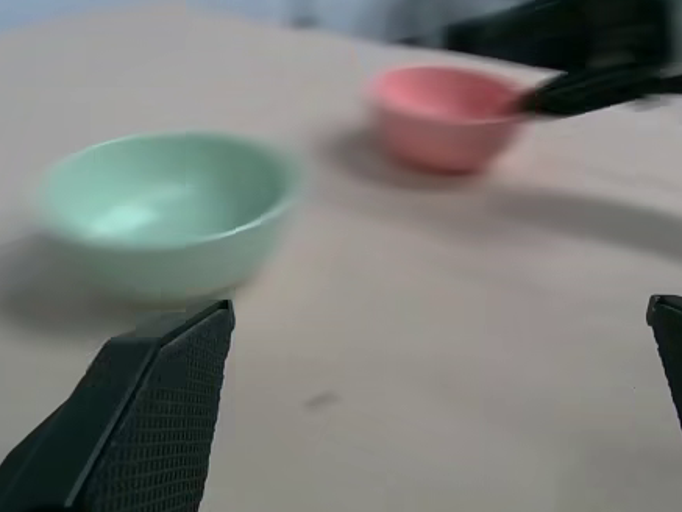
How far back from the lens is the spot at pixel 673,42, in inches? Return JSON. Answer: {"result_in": 13.5}
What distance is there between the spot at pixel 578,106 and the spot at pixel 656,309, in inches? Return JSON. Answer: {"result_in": 12.6}
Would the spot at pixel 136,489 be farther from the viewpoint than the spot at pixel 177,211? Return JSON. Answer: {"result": false}
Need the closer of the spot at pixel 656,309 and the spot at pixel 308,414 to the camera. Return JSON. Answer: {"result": "spot at pixel 656,309"}
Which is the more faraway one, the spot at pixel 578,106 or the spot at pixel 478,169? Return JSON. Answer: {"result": "spot at pixel 478,169"}
